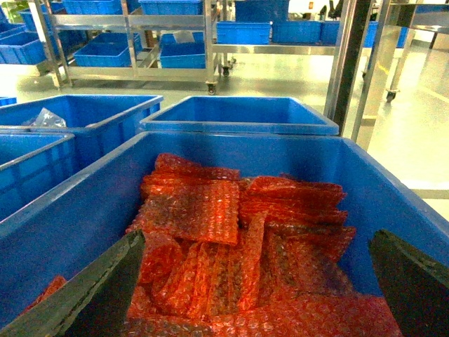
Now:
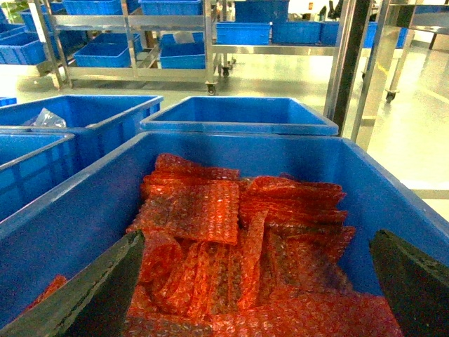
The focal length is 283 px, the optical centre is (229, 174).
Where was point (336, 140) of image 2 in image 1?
[336, 140]
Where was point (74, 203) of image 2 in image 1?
[73, 203]
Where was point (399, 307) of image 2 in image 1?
on the gripper
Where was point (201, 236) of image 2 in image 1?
[201, 236]
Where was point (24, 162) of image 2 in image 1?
[24, 162]
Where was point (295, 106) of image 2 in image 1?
[295, 106]
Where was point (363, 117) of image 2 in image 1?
[364, 117]
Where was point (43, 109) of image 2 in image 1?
[43, 108]
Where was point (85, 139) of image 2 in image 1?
[85, 139]
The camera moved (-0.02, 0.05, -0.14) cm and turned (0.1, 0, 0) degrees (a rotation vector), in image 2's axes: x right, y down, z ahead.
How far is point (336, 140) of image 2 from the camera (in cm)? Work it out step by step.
In image 1: (336, 140)
Lens distortion: small
Without the rotation = (336, 140) rotated by (-0.1, 0, 0) degrees = (336, 141)
Parallax in y = 141 - 140 = 1 px, too small to triangulate
Depth: about 47.2 cm
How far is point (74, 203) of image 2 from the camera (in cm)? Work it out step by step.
In image 1: (73, 203)
Lens distortion: small
Without the rotation = (73, 203) rotated by (-0.1, 0, 0) degrees = (73, 203)
Parallax in x = 73 - 74 = -1 px, too small to triangulate
Depth: about 28.1 cm
